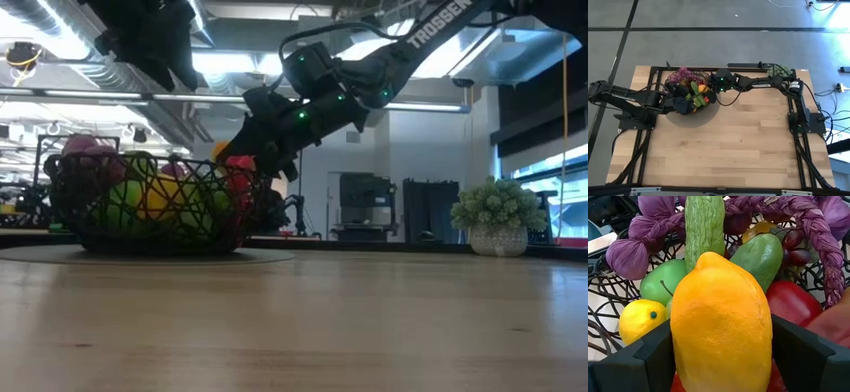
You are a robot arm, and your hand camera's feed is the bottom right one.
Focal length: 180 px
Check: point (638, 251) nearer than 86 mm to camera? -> no
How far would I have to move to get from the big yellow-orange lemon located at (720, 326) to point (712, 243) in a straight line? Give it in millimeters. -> The distance is about 124 mm.
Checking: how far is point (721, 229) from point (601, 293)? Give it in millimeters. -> I'd say 156 mm.
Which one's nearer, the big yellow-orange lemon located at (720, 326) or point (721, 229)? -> It looks like the big yellow-orange lemon located at (720, 326) is nearer.
